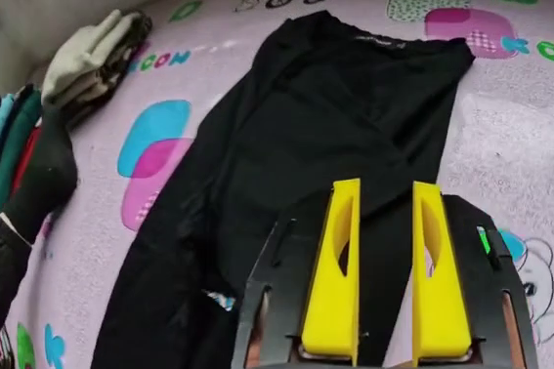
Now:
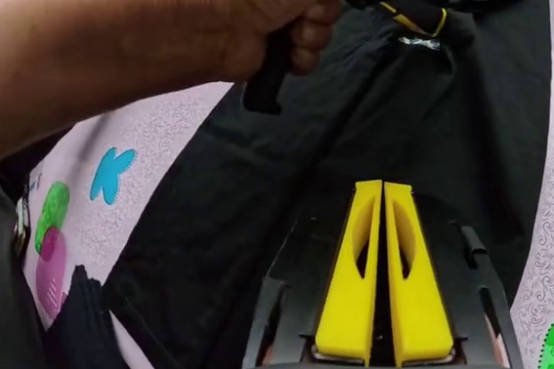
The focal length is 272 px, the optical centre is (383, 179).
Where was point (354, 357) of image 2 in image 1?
on the gripper
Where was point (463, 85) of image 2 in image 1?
out of view
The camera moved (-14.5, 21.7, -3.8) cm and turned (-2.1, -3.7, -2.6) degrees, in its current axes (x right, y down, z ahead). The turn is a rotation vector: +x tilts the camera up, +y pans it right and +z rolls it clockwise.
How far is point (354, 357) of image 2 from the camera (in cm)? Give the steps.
Same point in image 1: it moves with the camera, so can't triangulate
Depth ≈ 5.5 cm
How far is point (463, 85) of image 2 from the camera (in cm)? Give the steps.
Same point in image 1: out of view, so can't triangulate
Depth ≈ 20.5 cm
